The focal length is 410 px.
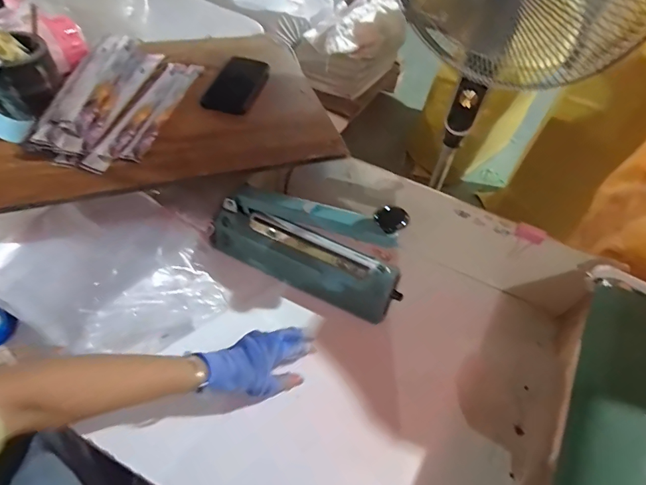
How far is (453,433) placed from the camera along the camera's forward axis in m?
0.577

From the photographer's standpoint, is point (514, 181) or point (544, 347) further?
point (514, 181)

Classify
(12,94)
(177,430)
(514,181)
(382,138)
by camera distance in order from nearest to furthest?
(177,430) → (12,94) → (514,181) → (382,138)

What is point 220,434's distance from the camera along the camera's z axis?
537mm

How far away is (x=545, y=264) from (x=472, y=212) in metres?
0.135

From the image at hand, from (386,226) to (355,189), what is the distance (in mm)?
174

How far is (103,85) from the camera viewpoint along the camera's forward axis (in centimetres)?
66.3

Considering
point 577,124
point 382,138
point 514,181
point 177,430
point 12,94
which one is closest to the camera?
point 177,430

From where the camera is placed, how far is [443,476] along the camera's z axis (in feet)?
1.777

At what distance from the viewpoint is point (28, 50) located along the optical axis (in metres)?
0.617

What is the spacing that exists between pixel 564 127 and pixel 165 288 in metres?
1.151

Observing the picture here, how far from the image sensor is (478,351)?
638 mm

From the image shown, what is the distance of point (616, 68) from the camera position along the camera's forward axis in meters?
1.015

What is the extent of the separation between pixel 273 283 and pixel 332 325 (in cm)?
11.8

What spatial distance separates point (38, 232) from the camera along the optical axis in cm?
64.8

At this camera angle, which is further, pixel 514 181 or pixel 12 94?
pixel 514 181

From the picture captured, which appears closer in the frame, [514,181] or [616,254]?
[616,254]

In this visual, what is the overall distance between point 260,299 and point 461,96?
0.502 metres

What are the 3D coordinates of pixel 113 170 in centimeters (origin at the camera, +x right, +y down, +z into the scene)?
(-30.2, -10.4, 59.2)

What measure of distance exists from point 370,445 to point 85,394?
35.7 cm

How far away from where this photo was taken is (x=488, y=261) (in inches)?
25.73

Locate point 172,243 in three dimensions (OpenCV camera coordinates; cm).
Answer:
(-23.1, 0.1, 62.9)

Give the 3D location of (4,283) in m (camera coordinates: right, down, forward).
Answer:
(-0.454, 0.058, 0.586)
